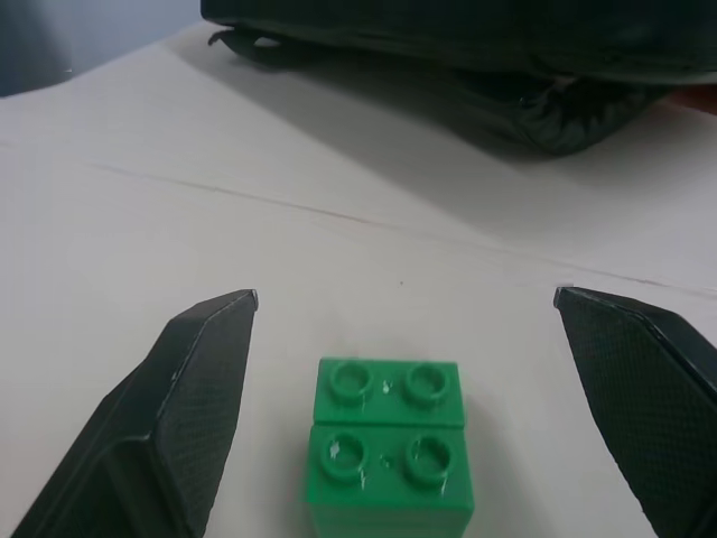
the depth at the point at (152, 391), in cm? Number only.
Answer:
6.0
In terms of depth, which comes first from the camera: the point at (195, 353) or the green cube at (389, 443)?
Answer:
point at (195, 353)
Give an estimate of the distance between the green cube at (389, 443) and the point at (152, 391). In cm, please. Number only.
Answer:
5.4
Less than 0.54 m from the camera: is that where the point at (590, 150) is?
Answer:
Yes
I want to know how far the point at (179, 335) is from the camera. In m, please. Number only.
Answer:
0.070
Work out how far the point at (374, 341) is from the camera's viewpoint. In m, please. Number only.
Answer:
0.144
